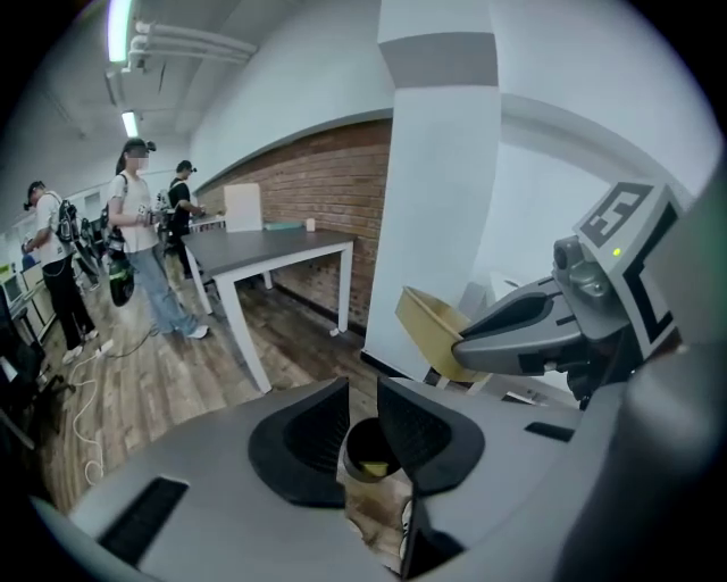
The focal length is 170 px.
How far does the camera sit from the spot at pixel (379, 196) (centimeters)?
Around 88.3 cm.
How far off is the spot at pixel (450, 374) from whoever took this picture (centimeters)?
Around 14.7 cm.
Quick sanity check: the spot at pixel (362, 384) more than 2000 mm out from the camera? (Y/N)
N.
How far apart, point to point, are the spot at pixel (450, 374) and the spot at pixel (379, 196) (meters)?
Around 0.960 m.
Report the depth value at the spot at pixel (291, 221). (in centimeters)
Around 133.3 cm.
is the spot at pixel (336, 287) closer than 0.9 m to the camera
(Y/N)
N.
